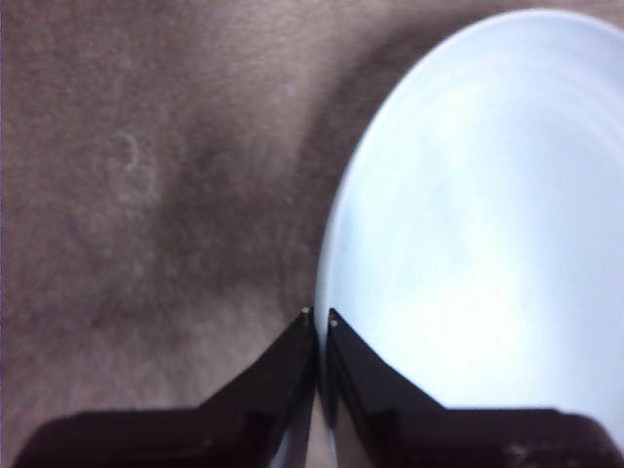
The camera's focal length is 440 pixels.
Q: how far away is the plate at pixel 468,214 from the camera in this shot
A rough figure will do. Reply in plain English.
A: The plate at pixel 468,214 is at a depth of 168 mm.
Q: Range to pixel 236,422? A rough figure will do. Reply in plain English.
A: The distance from the camera to pixel 236,422 comes out to 56 mm.
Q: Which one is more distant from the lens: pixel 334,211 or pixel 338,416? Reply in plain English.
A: Comparing pixel 334,211 with pixel 338,416, the object at greater depth is pixel 334,211.
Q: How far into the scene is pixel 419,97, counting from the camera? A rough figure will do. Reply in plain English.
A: The z-distance from the camera to pixel 419,97 is 152 mm.
